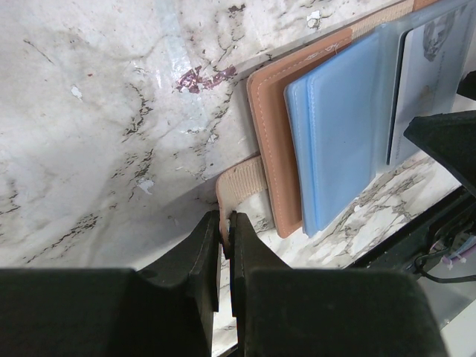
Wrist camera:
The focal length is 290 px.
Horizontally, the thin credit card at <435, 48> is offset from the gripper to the right.
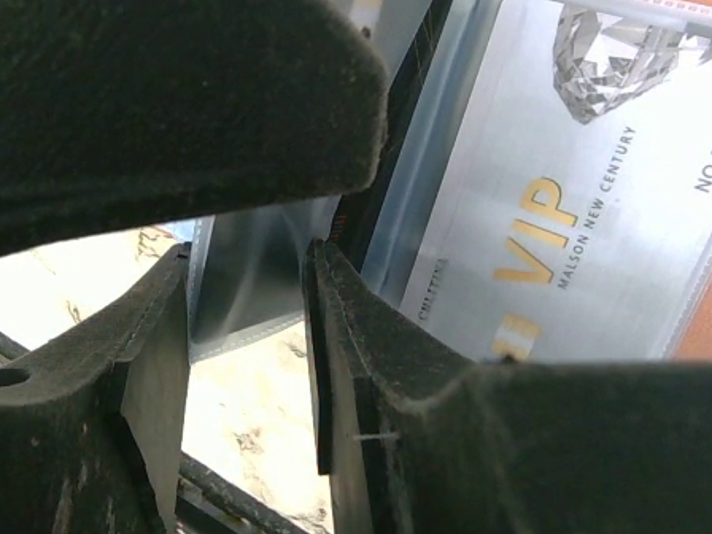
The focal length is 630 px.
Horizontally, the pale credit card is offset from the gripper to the right.
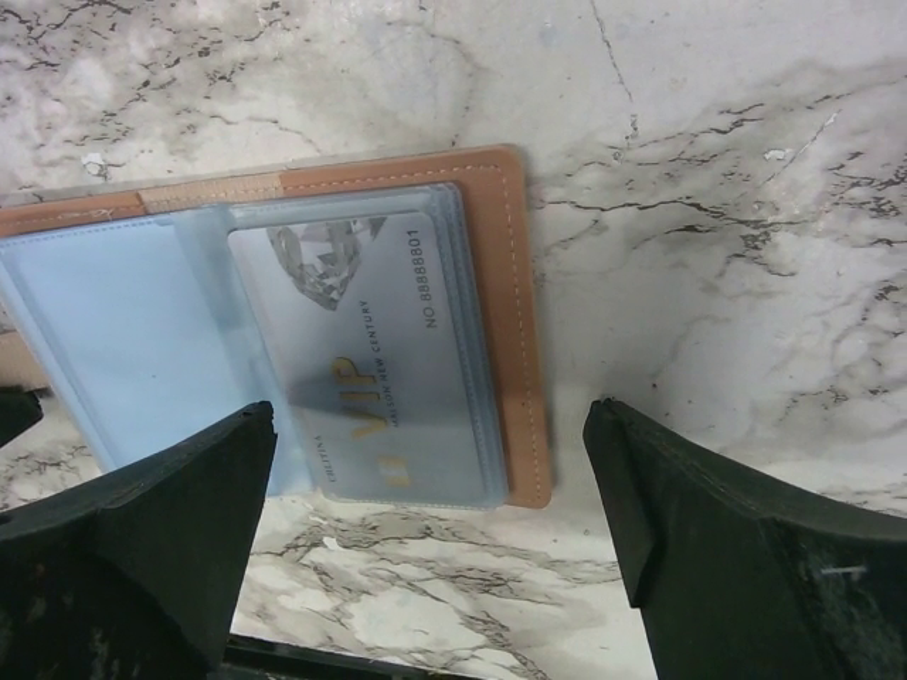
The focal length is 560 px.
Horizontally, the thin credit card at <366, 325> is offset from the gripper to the left.
